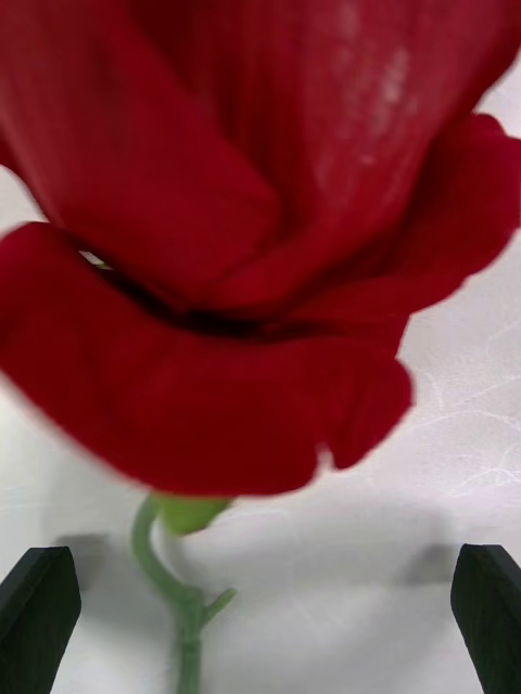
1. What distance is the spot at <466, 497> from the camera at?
0.103 m
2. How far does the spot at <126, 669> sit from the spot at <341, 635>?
0.057 m
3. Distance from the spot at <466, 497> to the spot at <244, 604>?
0.061 m
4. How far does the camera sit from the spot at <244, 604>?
0.107 m
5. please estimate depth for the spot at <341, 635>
0.109 m
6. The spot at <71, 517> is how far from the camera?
0.103 m
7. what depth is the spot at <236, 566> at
0.105 m
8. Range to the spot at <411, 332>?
0.096 m
